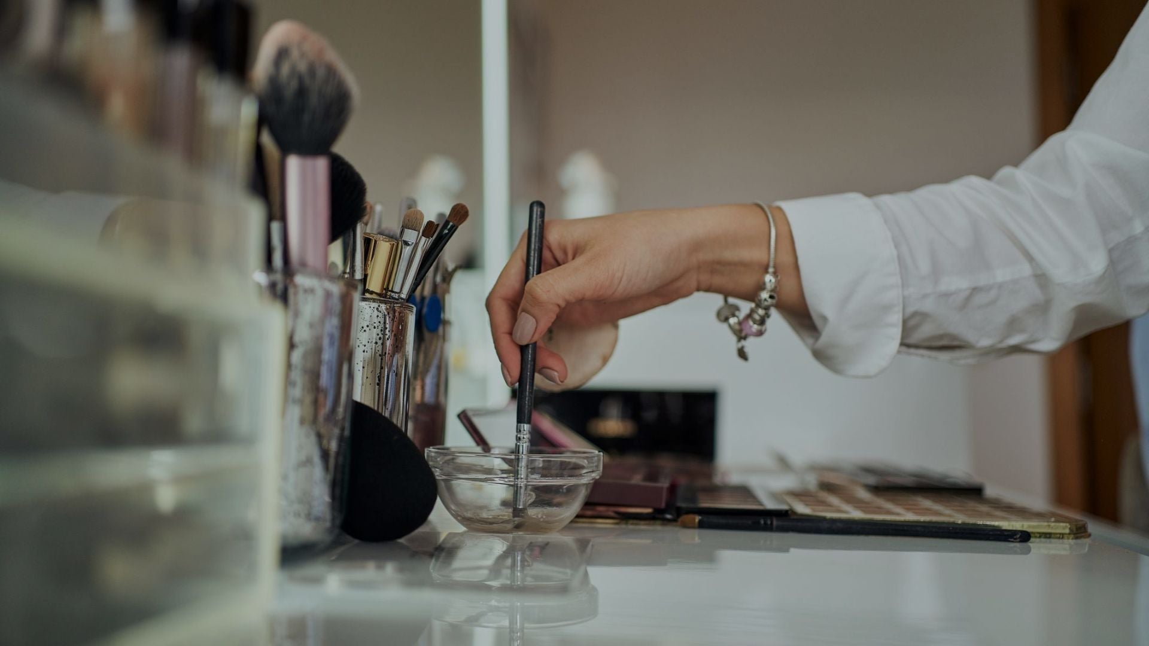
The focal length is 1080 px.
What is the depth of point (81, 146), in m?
0.349
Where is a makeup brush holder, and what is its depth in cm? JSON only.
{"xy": [315, 407], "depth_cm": 42.0}
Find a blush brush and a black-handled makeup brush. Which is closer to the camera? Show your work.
Blush brush: at (304, 129), depth ≈ 43.2 cm
Black-handled makeup brush: at (528, 368), depth ≈ 56.1 cm
Depths: 43.2 < 56.1
Closer to the camera: blush brush
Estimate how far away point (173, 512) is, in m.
0.358
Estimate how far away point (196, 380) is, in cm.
37.3
